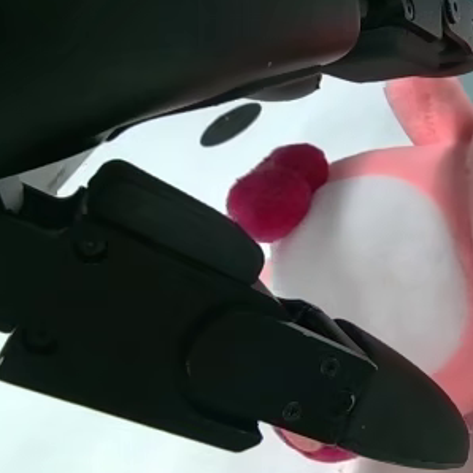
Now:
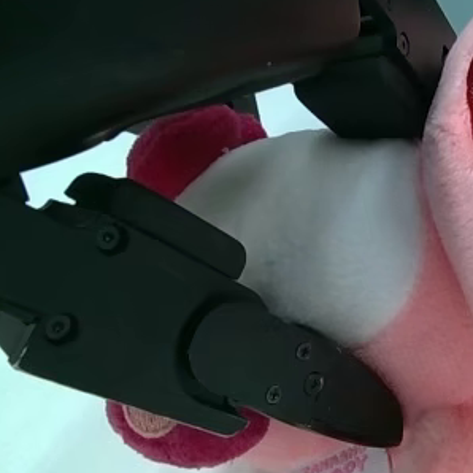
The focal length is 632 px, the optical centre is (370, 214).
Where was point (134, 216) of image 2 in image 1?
on the gripper
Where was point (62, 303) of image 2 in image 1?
on the gripper
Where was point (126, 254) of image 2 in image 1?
on the gripper
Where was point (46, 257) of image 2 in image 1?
on the gripper
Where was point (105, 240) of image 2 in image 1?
on the gripper
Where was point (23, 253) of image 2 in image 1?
on the gripper
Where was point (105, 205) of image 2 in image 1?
on the gripper
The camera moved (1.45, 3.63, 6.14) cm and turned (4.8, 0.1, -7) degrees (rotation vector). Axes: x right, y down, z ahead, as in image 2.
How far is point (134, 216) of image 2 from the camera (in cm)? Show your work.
Match in image 1: it moves with the camera, so can't triangulate
Depth by eye ≈ 9.0 cm
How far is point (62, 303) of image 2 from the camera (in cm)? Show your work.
Match in image 1: it moves with the camera, so can't triangulate
Depth by eye ≈ 7.9 cm
